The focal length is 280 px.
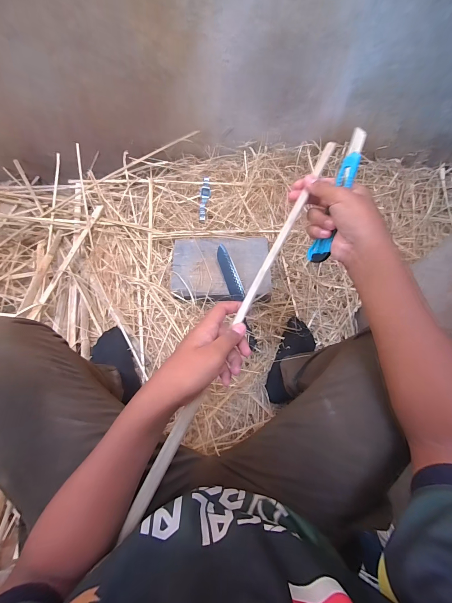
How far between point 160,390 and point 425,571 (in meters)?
0.256

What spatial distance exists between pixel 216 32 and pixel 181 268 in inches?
22.39

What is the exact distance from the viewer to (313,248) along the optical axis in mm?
393

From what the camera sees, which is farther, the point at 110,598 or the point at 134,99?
the point at 134,99

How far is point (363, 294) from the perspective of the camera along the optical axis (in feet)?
1.085

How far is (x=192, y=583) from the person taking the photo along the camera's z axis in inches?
8.67

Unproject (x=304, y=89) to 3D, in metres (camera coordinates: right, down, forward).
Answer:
(0.222, -0.602, 0.782)

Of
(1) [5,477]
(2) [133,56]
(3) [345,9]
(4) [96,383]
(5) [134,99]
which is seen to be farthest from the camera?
(5) [134,99]

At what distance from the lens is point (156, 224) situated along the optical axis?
87.4 cm

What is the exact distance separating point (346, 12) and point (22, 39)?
762mm

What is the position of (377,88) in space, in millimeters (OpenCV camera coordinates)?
(427, -598, 774)

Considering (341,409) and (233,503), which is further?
(341,409)

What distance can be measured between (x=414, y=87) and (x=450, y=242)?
603mm

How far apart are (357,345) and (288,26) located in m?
0.766

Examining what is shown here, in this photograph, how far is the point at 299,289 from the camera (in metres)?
0.841

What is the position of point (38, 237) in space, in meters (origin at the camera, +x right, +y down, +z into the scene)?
(-0.621, -0.213, 0.915)

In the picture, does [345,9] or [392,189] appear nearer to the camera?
[345,9]

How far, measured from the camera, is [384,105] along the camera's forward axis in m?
0.816

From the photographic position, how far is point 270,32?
2.182 feet

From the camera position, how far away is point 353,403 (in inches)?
14.48

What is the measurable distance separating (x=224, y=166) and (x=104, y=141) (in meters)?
0.397

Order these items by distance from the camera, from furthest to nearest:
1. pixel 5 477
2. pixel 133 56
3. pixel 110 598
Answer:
pixel 133 56 > pixel 5 477 > pixel 110 598

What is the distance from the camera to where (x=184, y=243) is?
789mm
